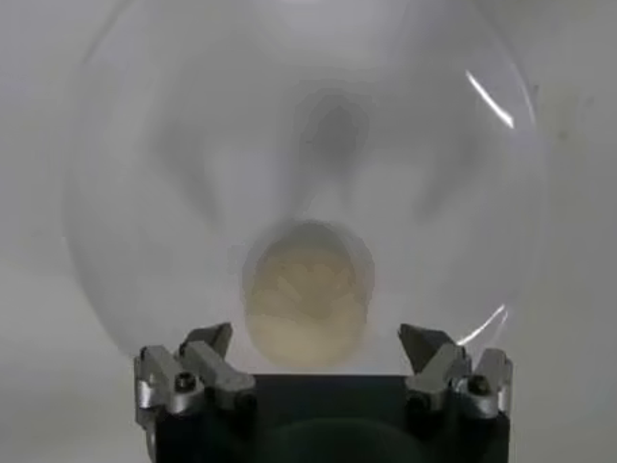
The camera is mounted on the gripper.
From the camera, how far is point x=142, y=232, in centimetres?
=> 28.3 centimetres
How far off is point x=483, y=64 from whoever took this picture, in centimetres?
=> 30.2 centimetres
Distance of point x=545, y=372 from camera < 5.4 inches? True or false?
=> false
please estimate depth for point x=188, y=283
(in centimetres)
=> 29.0 centimetres
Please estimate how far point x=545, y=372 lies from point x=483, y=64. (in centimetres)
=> 22.8 centimetres
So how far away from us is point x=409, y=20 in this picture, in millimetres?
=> 287 millimetres
